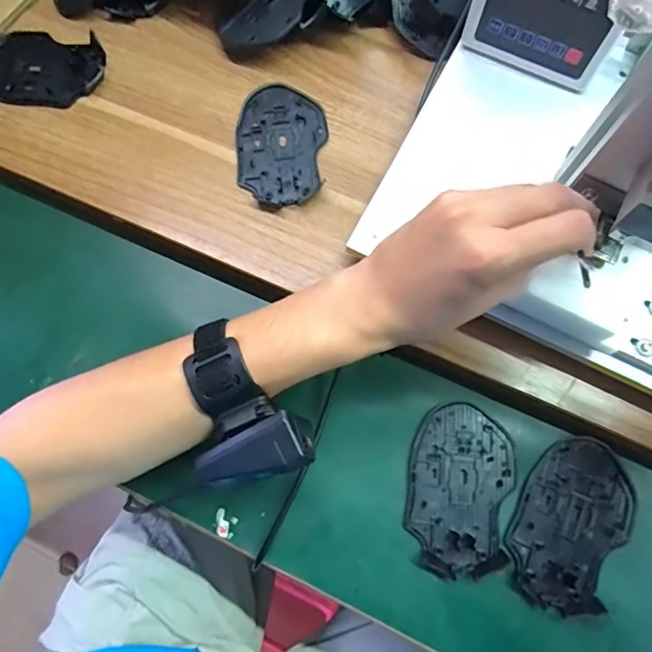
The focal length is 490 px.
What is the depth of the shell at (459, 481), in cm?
35.4
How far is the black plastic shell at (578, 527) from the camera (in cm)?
34.8
